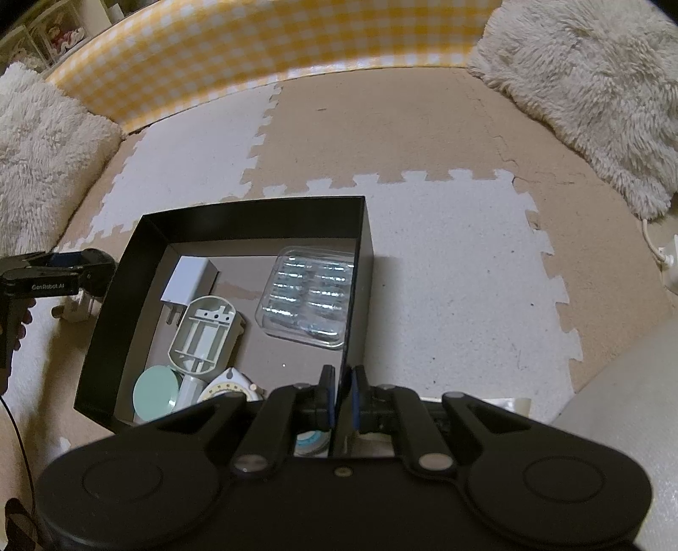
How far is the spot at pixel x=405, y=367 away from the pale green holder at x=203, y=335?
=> 15.7cm
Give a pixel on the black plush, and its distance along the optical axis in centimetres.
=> I can't spot any black plush.
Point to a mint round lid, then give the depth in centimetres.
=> x=154, y=392, 21.5cm
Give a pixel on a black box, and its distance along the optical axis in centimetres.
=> x=254, y=216, 23.3cm
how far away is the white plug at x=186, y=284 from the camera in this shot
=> 24.9cm
